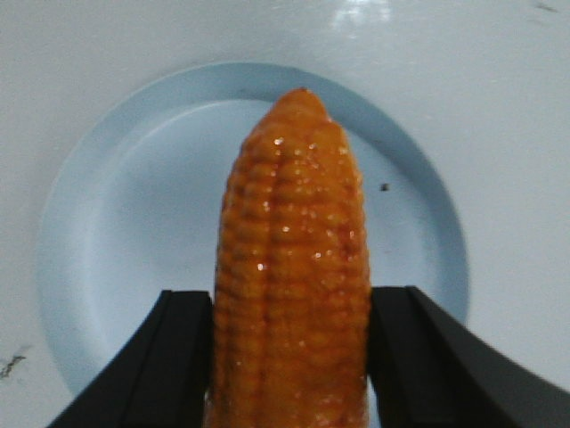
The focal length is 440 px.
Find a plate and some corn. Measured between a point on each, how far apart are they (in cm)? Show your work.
Plate: at (129, 231), depth ≈ 20.4 cm
Corn: at (291, 308), depth ≈ 9.4 cm
Difference across the image ≈ 7.3 cm
Depth difference = 20.4 − 9.4 = 11.0 cm
Total distance = √(difference across the image² + depth difference²) = √(7.3² + 11.0²) = 13.2 cm
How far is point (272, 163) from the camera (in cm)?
10.1
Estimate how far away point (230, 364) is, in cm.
9.7
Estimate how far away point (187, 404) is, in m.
0.08
